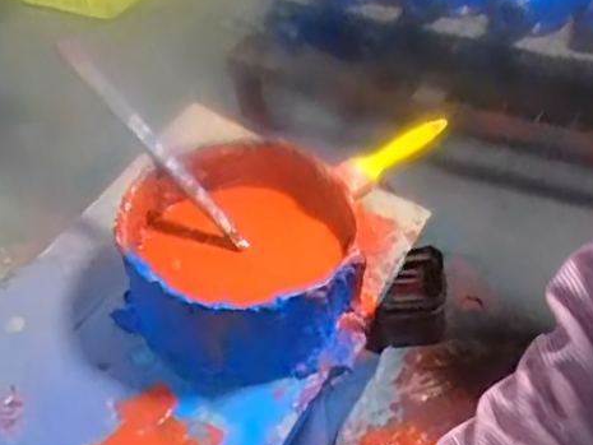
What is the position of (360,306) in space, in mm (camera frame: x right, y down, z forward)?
(50, 66, 604)

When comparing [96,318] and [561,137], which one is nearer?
[96,318]

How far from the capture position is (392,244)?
645mm

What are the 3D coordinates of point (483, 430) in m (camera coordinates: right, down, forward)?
(0.085, 0.094, 0.348)

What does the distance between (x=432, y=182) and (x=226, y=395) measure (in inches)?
19.25

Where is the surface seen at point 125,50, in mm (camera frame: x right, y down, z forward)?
(-231, -232, 1078)

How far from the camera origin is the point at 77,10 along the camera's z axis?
1.397 meters

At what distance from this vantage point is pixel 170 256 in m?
0.623

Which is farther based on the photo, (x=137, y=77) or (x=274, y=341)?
(x=137, y=77)

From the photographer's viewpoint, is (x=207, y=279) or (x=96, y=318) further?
(x=207, y=279)

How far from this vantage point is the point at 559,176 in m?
0.970

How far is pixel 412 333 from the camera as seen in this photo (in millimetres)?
835

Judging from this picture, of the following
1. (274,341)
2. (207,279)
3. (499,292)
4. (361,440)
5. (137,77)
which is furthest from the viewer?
(137,77)

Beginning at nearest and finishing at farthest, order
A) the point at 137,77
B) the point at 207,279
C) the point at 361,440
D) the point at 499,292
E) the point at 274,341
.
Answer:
1. the point at 274,341
2. the point at 207,279
3. the point at 361,440
4. the point at 499,292
5. the point at 137,77

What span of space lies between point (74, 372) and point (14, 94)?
2.457 feet

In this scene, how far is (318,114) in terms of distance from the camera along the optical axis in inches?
39.28

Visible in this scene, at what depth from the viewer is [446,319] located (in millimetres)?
861

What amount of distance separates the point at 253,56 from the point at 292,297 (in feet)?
1.988

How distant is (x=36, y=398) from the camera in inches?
21.31

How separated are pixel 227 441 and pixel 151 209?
0.588 ft

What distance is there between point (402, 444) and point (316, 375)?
0.771 feet

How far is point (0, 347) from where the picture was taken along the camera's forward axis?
566 millimetres

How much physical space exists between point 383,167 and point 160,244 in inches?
8.06
